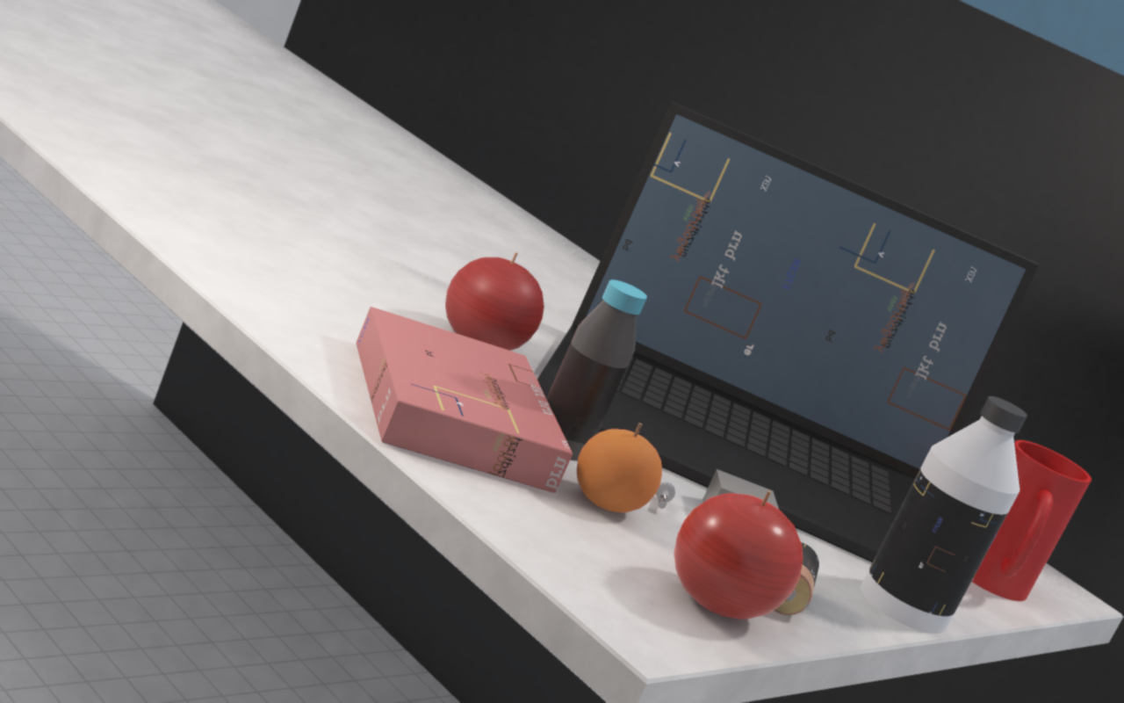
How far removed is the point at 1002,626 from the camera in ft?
4.521

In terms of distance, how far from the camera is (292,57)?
2.272 metres

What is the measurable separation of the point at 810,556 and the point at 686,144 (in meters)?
0.488

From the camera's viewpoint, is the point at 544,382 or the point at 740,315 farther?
the point at 740,315

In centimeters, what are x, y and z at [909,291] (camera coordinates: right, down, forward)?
(31.0, -5.4, 160.3)

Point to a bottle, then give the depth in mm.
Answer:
(595, 365), 1309 mm

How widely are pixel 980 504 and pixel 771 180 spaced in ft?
1.441

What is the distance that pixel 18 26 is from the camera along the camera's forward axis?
185.8 cm

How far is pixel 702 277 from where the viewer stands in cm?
161.5

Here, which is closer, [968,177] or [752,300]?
[752,300]

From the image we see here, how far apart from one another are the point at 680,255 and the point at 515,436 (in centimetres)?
42.8

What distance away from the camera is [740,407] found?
62.68 inches

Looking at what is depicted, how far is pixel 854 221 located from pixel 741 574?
21.71 inches

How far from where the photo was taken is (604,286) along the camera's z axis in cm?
162.2

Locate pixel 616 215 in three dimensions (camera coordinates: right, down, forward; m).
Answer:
(0.065, -0.163, 2.159)

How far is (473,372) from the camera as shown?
4.345 feet

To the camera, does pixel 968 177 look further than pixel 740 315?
Yes

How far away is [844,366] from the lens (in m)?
1.611
